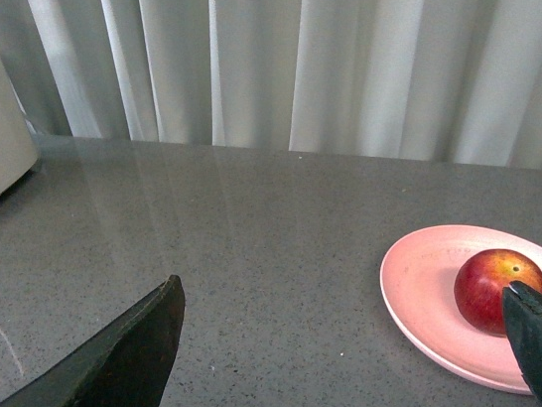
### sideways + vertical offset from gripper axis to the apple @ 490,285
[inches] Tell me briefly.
Move 6.4 in right and 6.6 in down.

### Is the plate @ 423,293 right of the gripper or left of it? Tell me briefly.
Right, no doubt.

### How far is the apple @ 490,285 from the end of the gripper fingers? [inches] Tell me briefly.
The fingertips are 12.0 in from the apple @ 490,285.

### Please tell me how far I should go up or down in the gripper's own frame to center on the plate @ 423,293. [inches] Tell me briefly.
Should be 8.8 in down.

